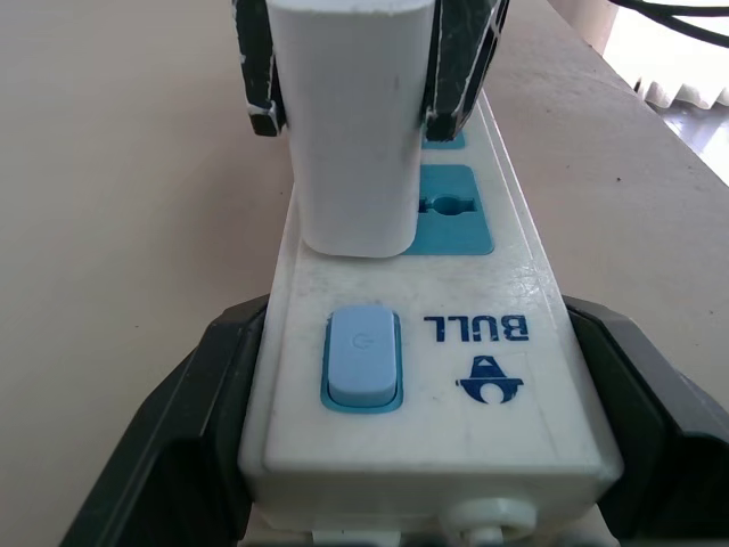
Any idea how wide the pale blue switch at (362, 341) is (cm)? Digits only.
1.2
